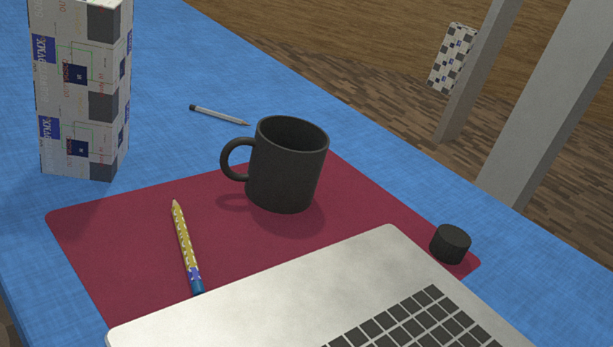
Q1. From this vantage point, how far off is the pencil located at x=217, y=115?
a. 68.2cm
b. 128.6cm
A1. a

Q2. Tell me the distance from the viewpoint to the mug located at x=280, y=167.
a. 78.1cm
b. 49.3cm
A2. b

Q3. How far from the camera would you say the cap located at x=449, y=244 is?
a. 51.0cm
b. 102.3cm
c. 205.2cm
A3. a

